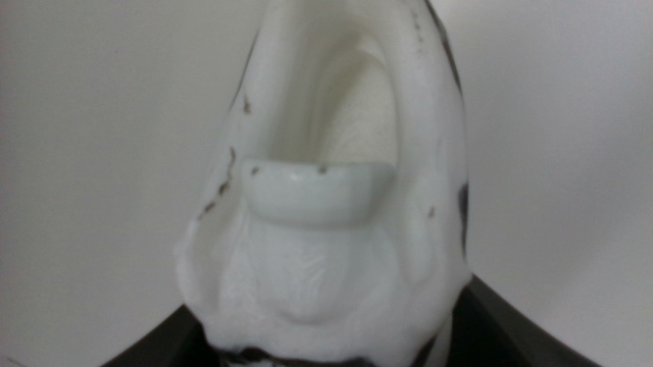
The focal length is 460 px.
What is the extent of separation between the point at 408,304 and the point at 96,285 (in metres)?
0.32

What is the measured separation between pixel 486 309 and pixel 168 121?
23.3cm

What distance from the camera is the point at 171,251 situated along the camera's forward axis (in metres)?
0.31

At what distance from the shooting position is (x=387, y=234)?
101 mm

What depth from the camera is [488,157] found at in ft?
0.72

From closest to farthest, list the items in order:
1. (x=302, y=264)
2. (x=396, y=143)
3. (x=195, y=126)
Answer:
(x=302, y=264) → (x=396, y=143) → (x=195, y=126)

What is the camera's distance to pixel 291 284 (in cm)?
8.7

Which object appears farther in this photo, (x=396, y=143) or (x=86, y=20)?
(x=86, y=20)

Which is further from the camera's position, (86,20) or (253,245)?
(86,20)

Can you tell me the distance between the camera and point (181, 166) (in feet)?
0.94

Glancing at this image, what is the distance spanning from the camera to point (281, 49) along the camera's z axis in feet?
0.45

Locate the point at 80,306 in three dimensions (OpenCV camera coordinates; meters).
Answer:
(-0.188, 0.094, 0.364)

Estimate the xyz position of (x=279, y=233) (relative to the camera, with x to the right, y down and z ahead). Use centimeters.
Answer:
(-0.9, 1.1, 10.2)

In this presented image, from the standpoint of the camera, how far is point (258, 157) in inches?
5.33

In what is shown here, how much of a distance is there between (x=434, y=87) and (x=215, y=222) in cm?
13.8

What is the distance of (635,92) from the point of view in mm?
192

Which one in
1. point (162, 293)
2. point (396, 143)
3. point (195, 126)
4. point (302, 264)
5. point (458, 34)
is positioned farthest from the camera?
point (162, 293)

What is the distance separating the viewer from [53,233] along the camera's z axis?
347 mm

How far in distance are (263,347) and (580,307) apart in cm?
19.9

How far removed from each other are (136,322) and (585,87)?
0.32 metres

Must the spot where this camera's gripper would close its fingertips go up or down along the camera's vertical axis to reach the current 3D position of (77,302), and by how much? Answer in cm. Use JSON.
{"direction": "down", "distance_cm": 5.9}

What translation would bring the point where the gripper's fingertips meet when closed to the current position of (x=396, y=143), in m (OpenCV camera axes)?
(0.017, -0.046, 0.027)

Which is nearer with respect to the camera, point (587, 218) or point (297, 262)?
point (297, 262)

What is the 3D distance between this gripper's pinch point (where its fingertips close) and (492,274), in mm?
142

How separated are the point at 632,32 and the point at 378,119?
124 mm

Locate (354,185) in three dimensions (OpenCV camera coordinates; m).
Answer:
(0.009, 0.000, 0.115)

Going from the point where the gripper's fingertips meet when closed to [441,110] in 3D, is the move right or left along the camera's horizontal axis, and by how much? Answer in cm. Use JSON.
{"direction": "right", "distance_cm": 5.1}
